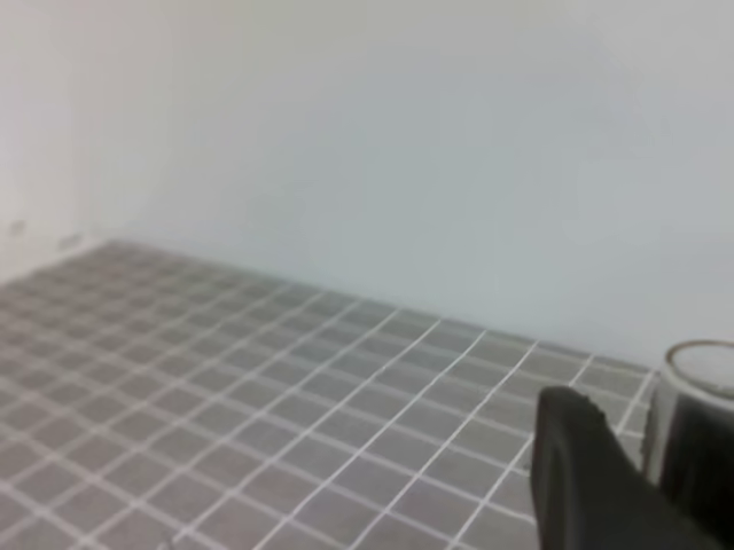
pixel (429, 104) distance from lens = 60.6 cm
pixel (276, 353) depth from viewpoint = 63.9 cm
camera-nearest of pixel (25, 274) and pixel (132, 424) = pixel (132, 424)
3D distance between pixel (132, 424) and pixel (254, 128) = 34.2 cm
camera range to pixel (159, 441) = 52.2 cm
